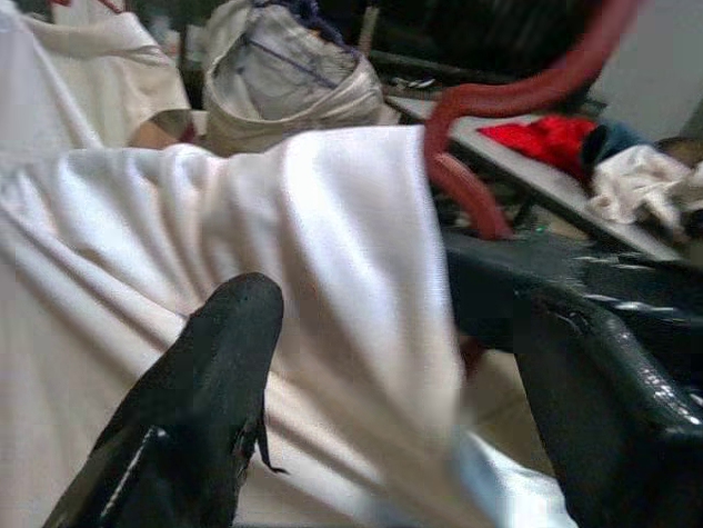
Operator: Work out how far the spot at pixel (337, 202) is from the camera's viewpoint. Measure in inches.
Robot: 4.6 in
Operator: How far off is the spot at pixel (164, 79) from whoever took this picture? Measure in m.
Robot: 0.567 m
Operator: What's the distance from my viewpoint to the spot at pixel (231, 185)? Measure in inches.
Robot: 5.0 in
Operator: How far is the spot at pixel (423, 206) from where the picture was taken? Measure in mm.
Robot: 109 mm
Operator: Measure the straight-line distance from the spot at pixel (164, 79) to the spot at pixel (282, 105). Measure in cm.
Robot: 29.4 cm
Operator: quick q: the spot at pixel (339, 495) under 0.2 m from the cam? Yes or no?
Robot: yes
